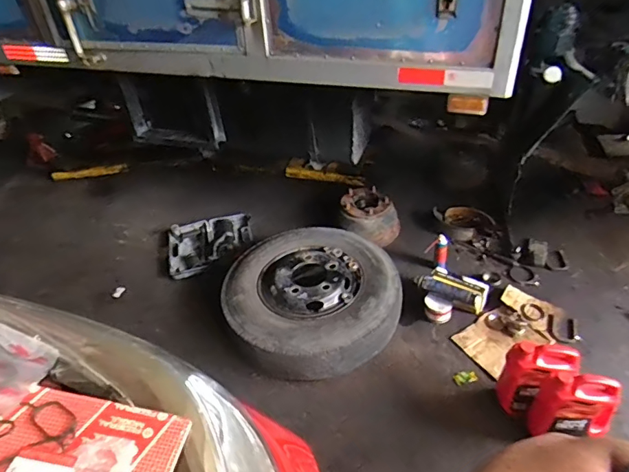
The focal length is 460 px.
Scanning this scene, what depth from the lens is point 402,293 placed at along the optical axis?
189.1 cm

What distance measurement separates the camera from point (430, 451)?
153.3 cm

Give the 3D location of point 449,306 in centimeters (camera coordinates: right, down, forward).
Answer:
(57.4, 29.9, 190.5)

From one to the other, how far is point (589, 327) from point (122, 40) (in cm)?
213.8

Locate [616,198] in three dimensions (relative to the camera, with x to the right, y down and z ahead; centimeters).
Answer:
(136.9, -16.8, 201.2)

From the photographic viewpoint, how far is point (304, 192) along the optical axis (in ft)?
8.84

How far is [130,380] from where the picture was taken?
0.63 meters

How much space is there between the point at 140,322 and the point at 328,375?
92.9cm

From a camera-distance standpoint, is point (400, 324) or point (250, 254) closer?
point (400, 324)

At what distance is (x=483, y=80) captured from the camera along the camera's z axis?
60.15 inches

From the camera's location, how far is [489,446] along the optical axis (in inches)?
58.44

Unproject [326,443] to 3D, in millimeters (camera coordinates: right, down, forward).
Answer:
(44, 738, 1618)

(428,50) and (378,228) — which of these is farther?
(378,228)

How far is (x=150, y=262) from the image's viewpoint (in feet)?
7.94

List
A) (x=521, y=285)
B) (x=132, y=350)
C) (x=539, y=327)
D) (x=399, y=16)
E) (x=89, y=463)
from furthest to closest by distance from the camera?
(x=521, y=285)
(x=539, y=327)
(x=399, y=16)
(x=132, y=350)
(x=89, y=463)

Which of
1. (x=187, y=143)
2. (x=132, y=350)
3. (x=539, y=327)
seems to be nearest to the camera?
(x=132, y=350)

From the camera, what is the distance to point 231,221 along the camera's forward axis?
2595 millimetres

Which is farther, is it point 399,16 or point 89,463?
point 399,16

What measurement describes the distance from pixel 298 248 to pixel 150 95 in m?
0.94

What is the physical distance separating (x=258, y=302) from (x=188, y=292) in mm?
505

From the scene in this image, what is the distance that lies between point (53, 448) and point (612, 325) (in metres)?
1.87

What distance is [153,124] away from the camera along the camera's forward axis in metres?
2.16

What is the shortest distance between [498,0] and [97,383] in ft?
4.80
